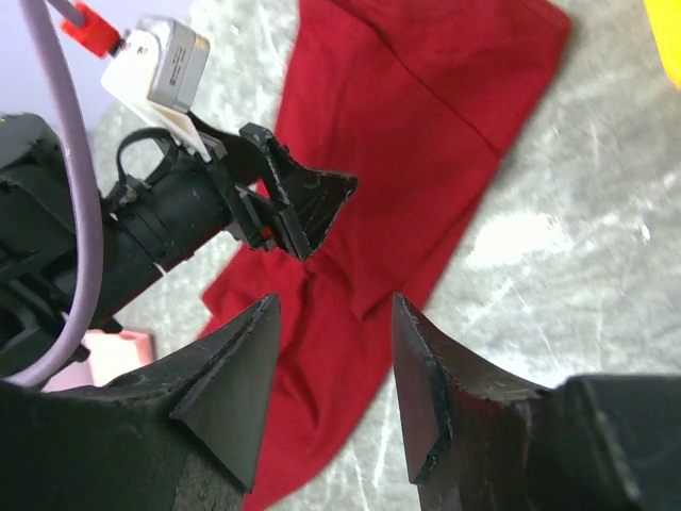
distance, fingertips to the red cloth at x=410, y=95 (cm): 24.8
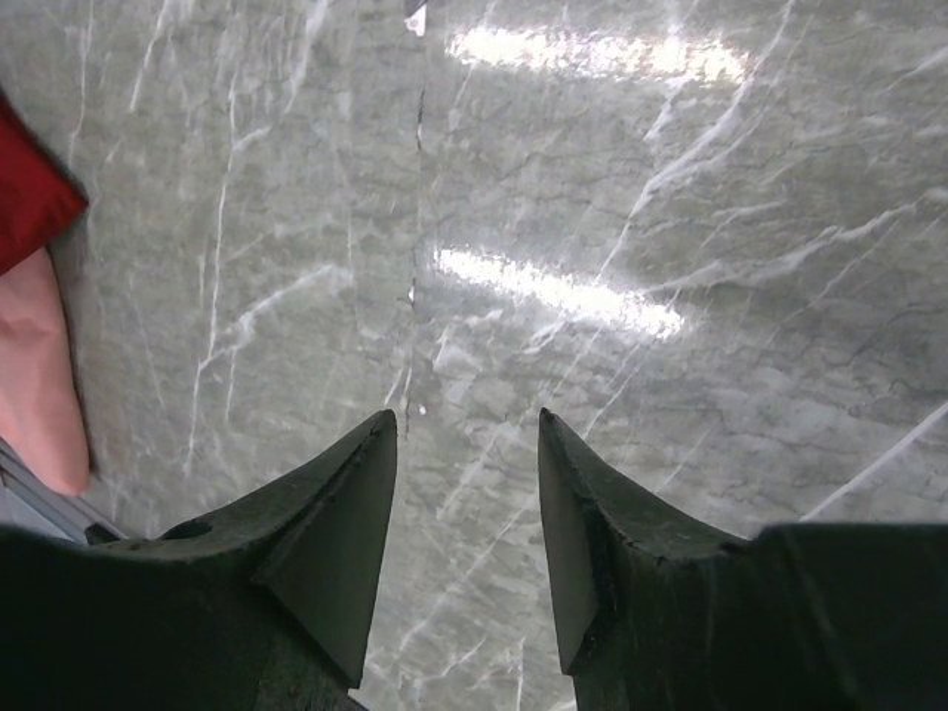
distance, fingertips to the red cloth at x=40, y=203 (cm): 36.8
